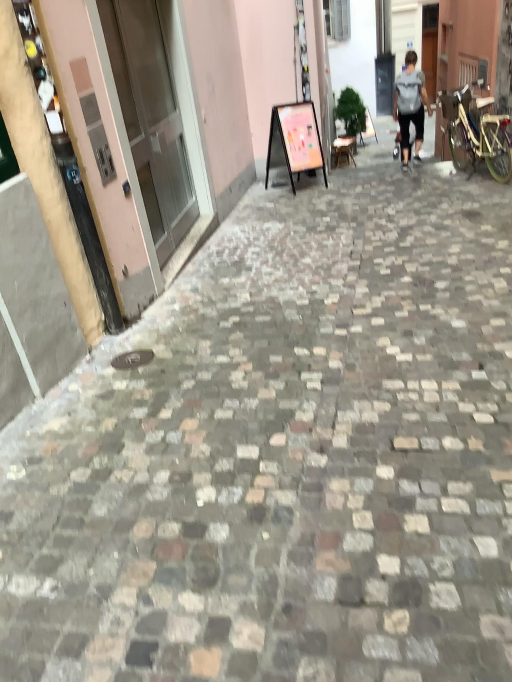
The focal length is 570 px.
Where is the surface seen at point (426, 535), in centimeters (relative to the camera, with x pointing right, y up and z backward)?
(57, -67, -187)

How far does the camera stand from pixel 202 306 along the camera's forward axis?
4.06 meters

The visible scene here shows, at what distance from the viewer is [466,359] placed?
294 cm

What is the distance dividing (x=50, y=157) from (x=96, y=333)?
1.08 meters

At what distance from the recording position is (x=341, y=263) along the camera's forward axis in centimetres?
468

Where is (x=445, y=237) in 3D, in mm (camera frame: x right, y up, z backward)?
(1683, 853, -4992)

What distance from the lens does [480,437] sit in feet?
7.72

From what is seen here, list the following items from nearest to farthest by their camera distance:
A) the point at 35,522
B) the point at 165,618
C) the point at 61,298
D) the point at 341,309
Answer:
the point at 165,618
the point at 35,522
the point at 61,298
the point at 341,309

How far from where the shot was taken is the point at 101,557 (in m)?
1.89

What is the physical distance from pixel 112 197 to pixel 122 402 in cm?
164

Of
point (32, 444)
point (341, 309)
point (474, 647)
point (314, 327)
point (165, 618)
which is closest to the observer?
point (474, 647)

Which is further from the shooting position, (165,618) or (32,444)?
(32,444)

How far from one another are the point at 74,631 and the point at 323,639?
714 mm

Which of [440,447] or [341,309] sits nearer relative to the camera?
[440,447]

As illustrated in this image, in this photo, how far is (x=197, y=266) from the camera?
4988mm

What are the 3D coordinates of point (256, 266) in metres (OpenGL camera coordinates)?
(0.01, 0.57, -4.82)

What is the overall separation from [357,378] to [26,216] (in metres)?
1.92

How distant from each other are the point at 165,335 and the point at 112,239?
801 mm

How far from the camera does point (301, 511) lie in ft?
6.69

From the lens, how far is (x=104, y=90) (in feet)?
12.1

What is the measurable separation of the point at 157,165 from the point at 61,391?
2.44 meters

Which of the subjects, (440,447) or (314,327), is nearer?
(440,447)

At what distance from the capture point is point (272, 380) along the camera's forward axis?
294 cm
